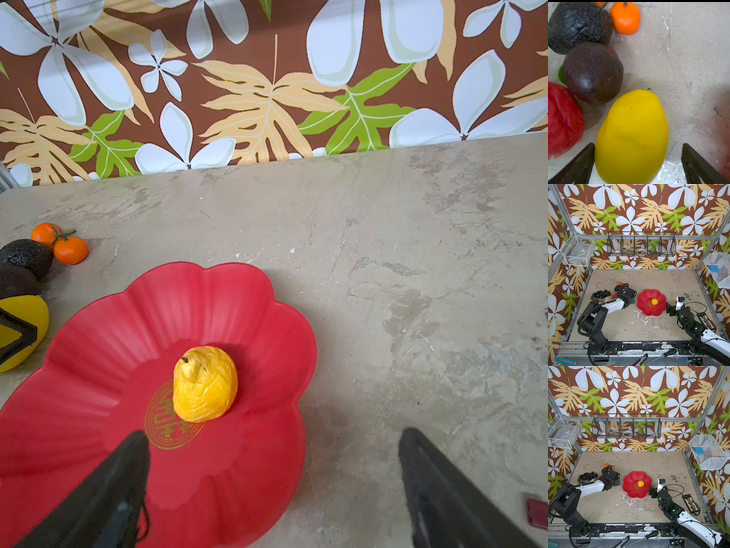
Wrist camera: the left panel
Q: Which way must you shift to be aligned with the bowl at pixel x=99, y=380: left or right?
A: Left.
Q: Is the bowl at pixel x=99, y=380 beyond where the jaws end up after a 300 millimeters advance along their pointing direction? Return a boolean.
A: False
